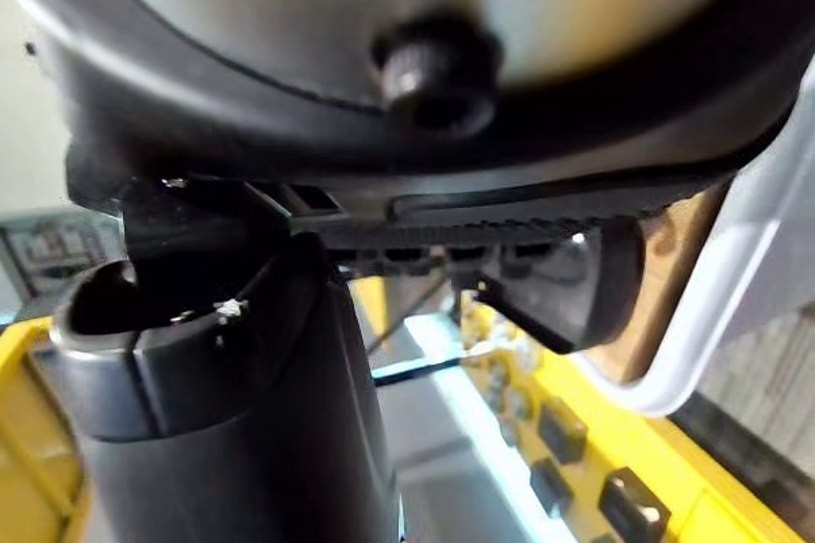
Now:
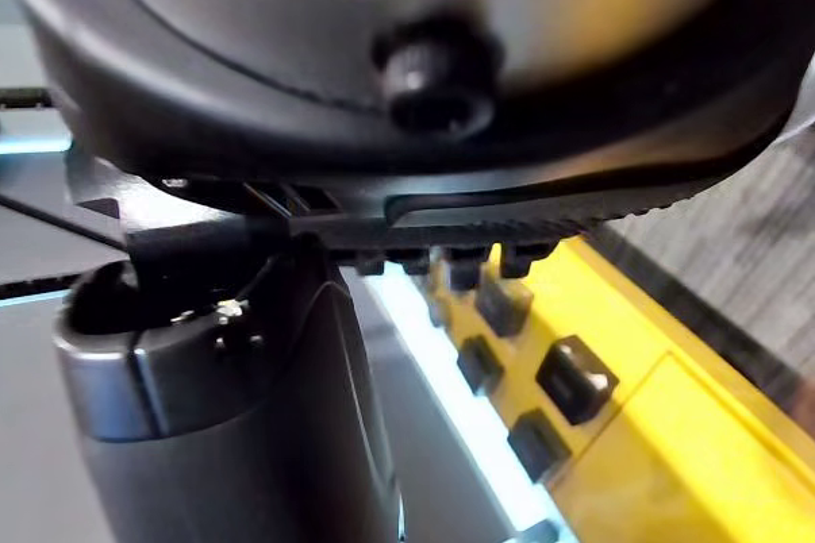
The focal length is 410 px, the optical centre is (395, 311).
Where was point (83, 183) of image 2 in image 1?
on the gripper
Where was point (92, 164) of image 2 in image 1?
on the gripper
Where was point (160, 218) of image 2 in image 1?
moved
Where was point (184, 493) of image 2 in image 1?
on the gripper
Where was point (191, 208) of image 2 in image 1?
moved
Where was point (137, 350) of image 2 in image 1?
on the gripper
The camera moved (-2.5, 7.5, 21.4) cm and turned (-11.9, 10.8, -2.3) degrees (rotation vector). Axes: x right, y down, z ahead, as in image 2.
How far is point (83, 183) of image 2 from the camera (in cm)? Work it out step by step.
Match in image 1: it moves with the camera, so can't triangulate
Estimated depth ≈ 6.6 cm
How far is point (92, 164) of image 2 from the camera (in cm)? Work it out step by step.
Match in image 1: it moves with the camera, so can't triangulate
Estimated depth ≈ 6.5 cm
